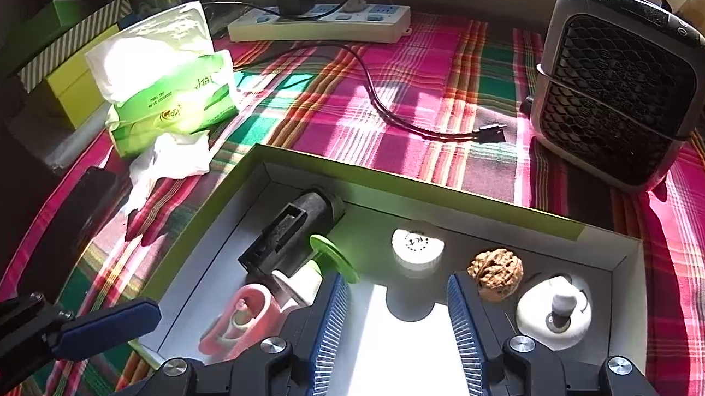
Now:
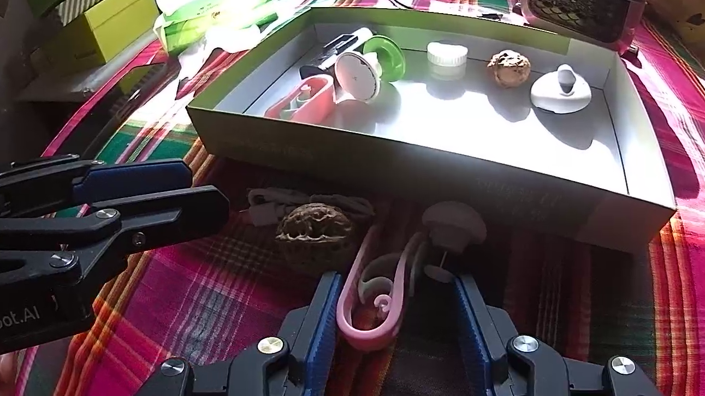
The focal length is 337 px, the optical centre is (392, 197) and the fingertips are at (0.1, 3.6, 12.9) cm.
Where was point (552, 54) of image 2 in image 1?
[556, 239]
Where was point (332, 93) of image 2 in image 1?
[272, 314]
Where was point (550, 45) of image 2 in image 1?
[555, 228]
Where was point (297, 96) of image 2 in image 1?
[234, 317]
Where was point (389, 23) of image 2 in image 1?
[351, 180]
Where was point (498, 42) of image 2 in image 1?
[488, 221]
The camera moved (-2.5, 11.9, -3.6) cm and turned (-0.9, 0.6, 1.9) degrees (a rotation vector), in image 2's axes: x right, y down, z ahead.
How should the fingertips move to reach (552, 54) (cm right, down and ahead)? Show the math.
Same point in image 1: (556, 239)
Lens distortion: too large to triangulate
Depth by eye ≈ 20.8 cm
Right of the camera ≈ 11.5 cm
Down from the camera ≈ -10.3 cm
From the fingertips = (right, down, depth) − fingertips = (11.5, -10.3, 20.8) − (0.1, 3.6, 12.9) = (11.4, -13.9, 7.9) cm
Would closing now pinch that exact spot? no
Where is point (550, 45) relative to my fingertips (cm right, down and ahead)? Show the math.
Same point in image 1: (555, 228)
Lens distortion: too large to triangulate
Depth by eye ≈ 20.3 cm
Right of the camera ≈ 11.2 cm
Down from the camera ≈ -10.9 cm
From the fingertips = (right, down, depth) − fingertips = (11.2, -10.9, 20.3) − (0.1, 3.6, 12.9) = (11.1, -14.5, 7.4) cm
Would closing now pinch that exact spot? no
